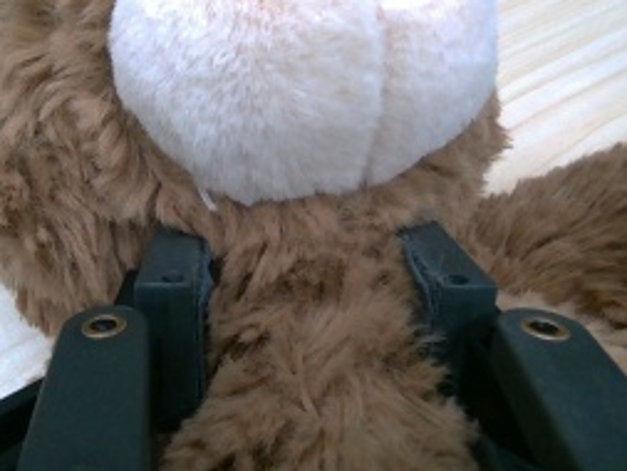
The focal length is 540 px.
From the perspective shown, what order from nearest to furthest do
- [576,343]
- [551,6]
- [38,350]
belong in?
1. [576,343]
2. [38,350]
3. [551,6]

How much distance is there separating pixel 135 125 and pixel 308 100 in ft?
0.099

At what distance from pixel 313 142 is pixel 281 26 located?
0.061 ft

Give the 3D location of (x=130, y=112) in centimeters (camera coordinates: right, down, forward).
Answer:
(-3.1, -2.1, 8.7)

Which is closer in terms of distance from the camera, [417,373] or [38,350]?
[417,373]

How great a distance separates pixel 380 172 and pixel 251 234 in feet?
0.081

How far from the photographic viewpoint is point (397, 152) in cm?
9.3

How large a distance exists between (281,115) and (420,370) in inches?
1.72

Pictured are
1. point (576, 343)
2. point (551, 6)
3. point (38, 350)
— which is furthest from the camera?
point (551, 6)

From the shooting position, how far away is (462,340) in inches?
3.29

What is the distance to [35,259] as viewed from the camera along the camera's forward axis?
93 mm

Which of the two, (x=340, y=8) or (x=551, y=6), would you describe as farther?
(x=551, y=6)

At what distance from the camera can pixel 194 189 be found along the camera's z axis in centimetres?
9.2

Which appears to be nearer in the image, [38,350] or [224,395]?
[224,395]

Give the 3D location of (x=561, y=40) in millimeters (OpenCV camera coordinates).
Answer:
(110, -88, 253)

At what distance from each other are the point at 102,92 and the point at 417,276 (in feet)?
0.197

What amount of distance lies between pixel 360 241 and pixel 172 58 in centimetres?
4.3

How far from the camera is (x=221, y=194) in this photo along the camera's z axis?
0.300 ft

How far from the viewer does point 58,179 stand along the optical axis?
3.55 inches

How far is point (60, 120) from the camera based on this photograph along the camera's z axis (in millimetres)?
88

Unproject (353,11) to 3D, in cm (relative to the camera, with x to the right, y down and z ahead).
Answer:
(0.6, -3.3, 7.8)

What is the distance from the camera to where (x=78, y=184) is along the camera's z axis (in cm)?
9.1

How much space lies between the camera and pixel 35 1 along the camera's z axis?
0.086 metres
